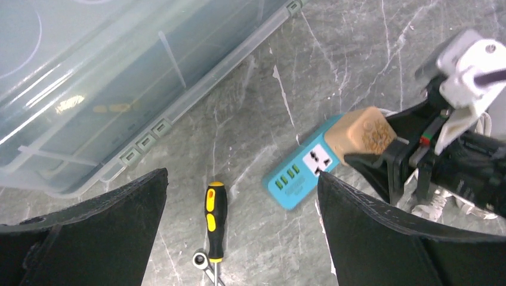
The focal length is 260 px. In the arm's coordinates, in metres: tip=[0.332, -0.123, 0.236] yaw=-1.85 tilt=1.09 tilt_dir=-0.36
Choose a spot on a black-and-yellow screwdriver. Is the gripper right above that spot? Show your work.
Black-and-yellow screwdriver: at (216, 202)
Spot straight below the gripper: (225, 186)
Offset right in the picture: about -0.011 m
Offset up in the picture: about -0.022 m
Picture right, in the arm's axes = (cos(yaw), sin(yaw)) = (cos(-1.85), sin(-1.85)) = (-0.276, -0.961)
Picture up, in the arm's axes = (-sin(yaw), cos(yaw)) = (0.961, -0.276)
Move = offset right * picture right + offset up * picture up = -0.011 * (-0.276, -0.961) + (-0.022) * (0.961, -0.276) = (-0.018, 0.017) m
Target = tip + move = (0.332, -0.123) + (-0.018, 0.017) = (0.314, -0.106) m
Length of the move = sqrt((-0.018)^2 + 0.017^2) = 0.025 m
Lined up (within 0.02 m)? 0.025 >= 0.02, so no
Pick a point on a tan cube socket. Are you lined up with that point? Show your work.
Tan cube socket: at (361, 134)
Spot straight below the gripper: (225, 186)
Offset right in the picture: about 0.152 m
Offset up in the picture: about 0.058 m
Picture right, in the arm's axes = (cos(yaw), sin(yaw)) = (cos(-1.85), sin(-1.85)) = (-0.276, -0.961)
Picture up, in the arm's axes = (-sin(yaw), cos(yaw)) = (0.961, -0.276)
Move = offset right * picture right + offset up * picture up = 0.152 * (-0.276, -0.961) + 0.058 * (0.961, -0.276) = (0.014, -0.162) m
Target = tip + move = (0.332, -0.123) + (0.014, -0.162) = (0.346, -0.285) m
Length of the move = sqrt(0.014^2 + (-0.162)^2) = 0.163 m
Lined up (within 0.02 m)? 0.163 >= 0.02, so no
